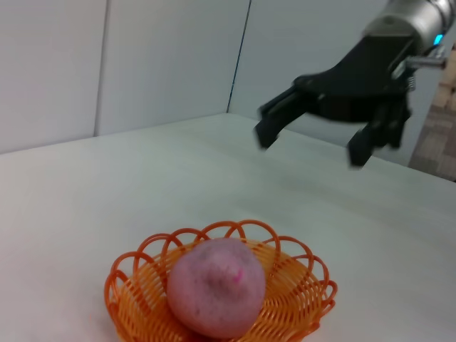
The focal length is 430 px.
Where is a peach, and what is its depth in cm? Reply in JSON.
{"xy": [215, 287], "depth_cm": 25.9}
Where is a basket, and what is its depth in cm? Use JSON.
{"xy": [299, 303], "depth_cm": 30.7}
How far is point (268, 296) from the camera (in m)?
0.318
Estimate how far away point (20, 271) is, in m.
0.305
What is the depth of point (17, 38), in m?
0.444
